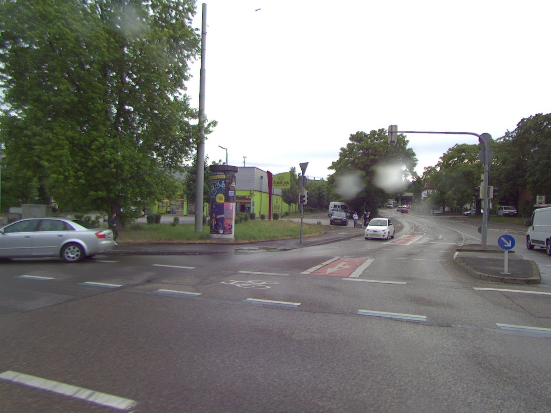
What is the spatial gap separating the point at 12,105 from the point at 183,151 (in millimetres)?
8157

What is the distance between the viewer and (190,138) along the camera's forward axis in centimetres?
2191

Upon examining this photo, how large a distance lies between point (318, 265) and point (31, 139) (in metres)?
13.7

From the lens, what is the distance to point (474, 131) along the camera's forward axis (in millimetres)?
17090

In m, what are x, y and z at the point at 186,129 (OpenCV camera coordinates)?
(-5.66, -4.67, 21.74)

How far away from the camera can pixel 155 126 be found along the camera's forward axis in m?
17.8

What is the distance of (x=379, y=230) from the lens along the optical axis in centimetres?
2425

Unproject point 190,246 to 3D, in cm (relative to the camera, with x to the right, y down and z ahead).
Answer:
(-378, 173, 1522)

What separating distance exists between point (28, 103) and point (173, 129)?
5884 mm

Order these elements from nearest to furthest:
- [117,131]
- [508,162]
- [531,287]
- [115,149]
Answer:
[531,287], [115,149], [117,131], [508,162]

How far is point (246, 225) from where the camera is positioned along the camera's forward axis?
23.6 metres

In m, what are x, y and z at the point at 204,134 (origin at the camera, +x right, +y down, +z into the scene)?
(-4.33, -4.20, 20.75)

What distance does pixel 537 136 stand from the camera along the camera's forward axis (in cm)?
3721

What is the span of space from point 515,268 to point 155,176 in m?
15.7

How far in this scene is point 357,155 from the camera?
50.9m

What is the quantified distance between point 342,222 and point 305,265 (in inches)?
1060

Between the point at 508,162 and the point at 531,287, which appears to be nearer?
the point at 531,287

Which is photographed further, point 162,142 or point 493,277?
point 162,142

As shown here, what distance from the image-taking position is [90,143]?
18.0 m

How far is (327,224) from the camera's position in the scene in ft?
108

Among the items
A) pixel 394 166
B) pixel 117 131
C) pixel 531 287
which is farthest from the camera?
pixel 394 166

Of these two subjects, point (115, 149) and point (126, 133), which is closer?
point (115, 149)

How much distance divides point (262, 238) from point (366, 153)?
36244mm
